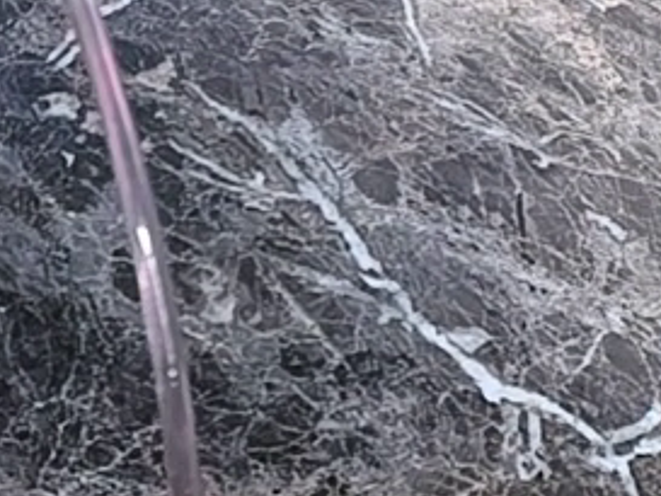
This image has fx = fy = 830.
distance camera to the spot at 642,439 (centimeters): 24.4
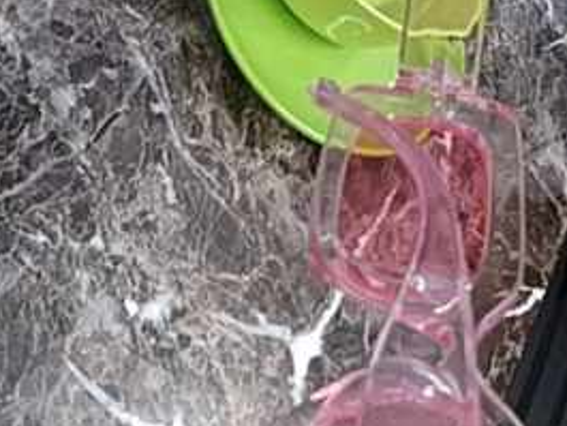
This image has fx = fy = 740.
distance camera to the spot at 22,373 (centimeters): 21.8
